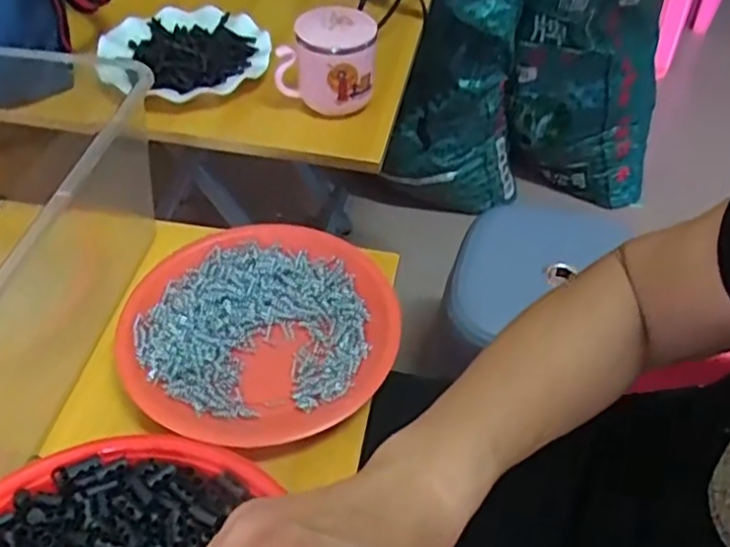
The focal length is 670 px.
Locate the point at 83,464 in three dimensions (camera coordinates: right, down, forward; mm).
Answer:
(-168, 114, 399)

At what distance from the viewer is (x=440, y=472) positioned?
0.29 meters

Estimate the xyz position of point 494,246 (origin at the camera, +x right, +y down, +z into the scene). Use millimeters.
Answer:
(170, -36, 879)

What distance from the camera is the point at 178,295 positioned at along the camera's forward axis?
19.64 inches

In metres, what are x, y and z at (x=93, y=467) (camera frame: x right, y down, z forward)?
(-0.162, 0.116, 0.400)

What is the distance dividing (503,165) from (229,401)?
1005 mm

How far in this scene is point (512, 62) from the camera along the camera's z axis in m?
1.19

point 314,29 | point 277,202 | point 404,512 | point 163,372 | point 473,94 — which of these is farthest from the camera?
point 277,202

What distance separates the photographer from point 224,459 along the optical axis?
0.41 m

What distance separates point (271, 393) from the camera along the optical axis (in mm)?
465

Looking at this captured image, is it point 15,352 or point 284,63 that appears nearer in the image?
point 15,352

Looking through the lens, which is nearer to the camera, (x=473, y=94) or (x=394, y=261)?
(x=394, y=261)

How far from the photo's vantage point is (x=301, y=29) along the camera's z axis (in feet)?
2.09

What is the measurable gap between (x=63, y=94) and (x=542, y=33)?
0.84m

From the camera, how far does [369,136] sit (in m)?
0.75

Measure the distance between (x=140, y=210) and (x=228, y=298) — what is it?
5.40 inches

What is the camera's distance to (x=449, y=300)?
90.1 centimetres

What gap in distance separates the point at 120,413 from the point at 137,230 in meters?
0.18

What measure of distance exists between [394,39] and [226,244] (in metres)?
0.51

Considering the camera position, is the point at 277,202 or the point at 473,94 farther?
the point at 277,202

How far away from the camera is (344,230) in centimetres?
135.8

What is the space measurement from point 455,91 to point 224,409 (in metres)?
0.85

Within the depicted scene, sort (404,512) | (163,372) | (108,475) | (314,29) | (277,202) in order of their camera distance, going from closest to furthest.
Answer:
(404,512)
(108,475)
(163,372)
(314,29)
(277,202)
